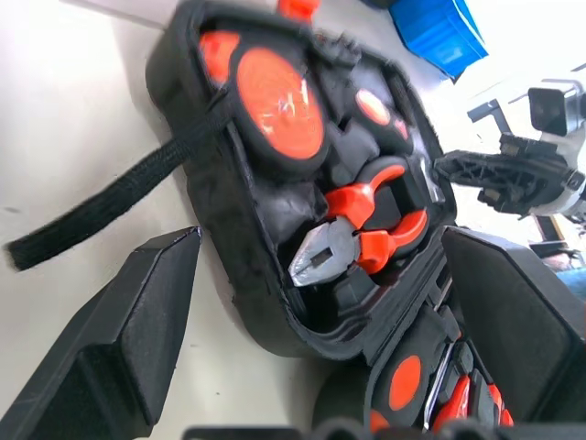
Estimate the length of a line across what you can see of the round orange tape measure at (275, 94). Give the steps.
Physical size ≈ 4.8 cm
Edge pixels: (247, 51), (314, 154)
Size in pixels = √((314 - 247)² + (154 - 51)²) = 123 px
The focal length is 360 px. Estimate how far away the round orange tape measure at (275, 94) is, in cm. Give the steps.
Distance from the camera = focal length × physical size / size in pixels = 360 × 4.8 / 123 = 14.0 cm
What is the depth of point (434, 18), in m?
0.504
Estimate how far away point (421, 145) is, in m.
0.293
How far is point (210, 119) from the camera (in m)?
0.116
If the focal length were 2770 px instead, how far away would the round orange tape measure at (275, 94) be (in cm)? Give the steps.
Distance from the camera = focal length × physical size / size in pixels = 2770 × 4.8 / 123 = 108.1 cm
